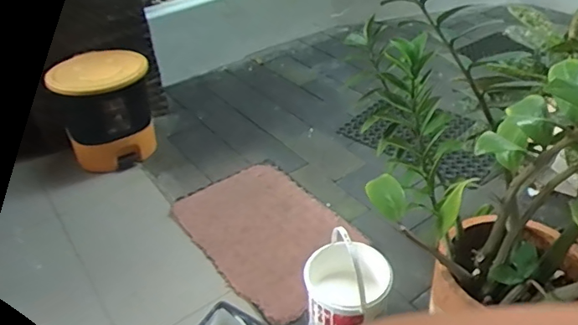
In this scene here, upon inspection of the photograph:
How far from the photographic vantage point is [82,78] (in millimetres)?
1537

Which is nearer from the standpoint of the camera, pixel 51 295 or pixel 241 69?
pixel 51 295

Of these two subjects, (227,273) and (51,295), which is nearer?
(227,273)

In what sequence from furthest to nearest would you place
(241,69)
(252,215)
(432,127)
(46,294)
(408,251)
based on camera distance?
(241,69)
(46,294)
(252,215)
(408,251)
(432,127)

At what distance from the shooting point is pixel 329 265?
1.129 m

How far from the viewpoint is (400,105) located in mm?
760

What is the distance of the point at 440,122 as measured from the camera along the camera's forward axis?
0.770 m

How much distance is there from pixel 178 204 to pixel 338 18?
136.8 cm

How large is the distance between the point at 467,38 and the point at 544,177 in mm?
1049

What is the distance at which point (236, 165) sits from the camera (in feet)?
5.750

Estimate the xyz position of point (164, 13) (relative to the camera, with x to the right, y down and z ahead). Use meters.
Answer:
(-0.536, -0.641, 2.117)

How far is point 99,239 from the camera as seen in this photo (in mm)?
1529

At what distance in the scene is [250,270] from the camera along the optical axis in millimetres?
1286

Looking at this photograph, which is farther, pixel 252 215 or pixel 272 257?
pixel 252 215

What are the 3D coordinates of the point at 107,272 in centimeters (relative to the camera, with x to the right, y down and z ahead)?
(-56.9, 34.6, 154.1)

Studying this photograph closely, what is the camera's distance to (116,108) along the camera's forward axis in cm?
154.5

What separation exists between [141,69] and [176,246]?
56.6cm

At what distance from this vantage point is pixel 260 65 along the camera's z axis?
7.442 feet

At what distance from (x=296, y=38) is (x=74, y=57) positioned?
115.0 cm

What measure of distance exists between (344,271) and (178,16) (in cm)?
142.2

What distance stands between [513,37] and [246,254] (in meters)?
0.883

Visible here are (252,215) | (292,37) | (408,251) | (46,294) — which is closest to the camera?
(408,251)

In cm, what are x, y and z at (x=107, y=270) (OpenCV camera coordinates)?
(-56.8, 33.7, 153.8)
